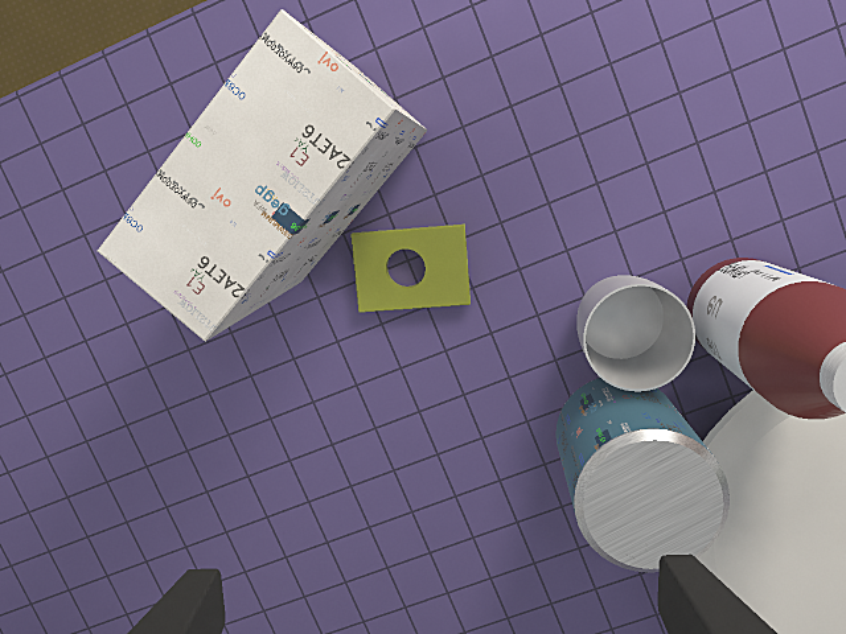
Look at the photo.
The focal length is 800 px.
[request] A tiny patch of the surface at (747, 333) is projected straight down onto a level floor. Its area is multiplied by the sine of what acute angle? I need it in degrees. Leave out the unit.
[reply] 1
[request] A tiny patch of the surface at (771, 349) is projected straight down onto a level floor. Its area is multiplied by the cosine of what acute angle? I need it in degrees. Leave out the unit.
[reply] 62
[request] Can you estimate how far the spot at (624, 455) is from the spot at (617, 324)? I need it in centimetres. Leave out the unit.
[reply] 11
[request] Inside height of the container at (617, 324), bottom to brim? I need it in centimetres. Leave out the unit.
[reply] 6
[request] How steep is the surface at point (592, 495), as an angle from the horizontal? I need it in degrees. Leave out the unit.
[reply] 0
